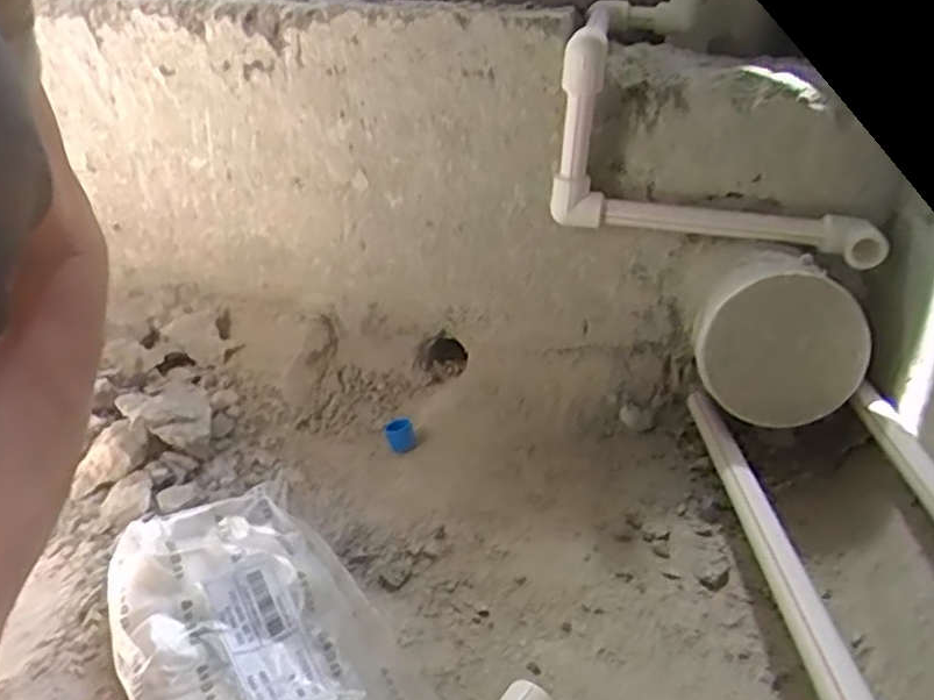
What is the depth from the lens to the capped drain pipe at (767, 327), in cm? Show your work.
Opposite edges: (690, 340), (872, 340)
Real span parallel to the image plane ≈ 13.7 cm
Apparent span = 872 − 690 = 182 px
Focal length ≈ 760 px
Distance from the camera = focal length × real span ÷ apparent span = 760 × 13.7 ÷ 182 = 57.2 cm
